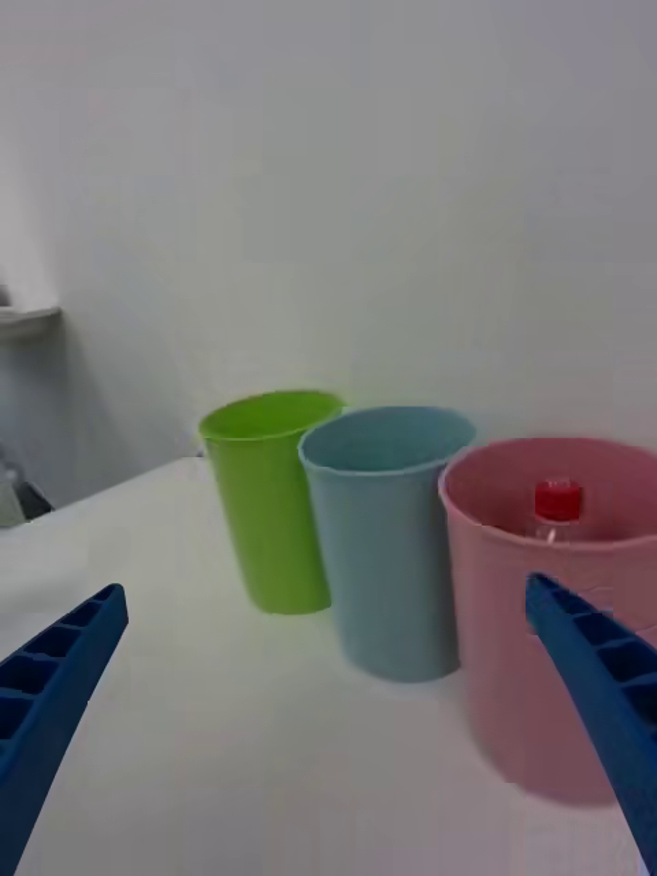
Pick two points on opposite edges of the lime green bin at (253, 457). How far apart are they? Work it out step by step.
Real size ≈ 26.4 cm
Opposite edges: (258, 605), (273, 393)
Size in pixels = √((273 − 258)² + (605 − 393)²) = 213 px
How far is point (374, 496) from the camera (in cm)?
43.5
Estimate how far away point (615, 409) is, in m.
0.44
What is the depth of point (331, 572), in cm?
50.9
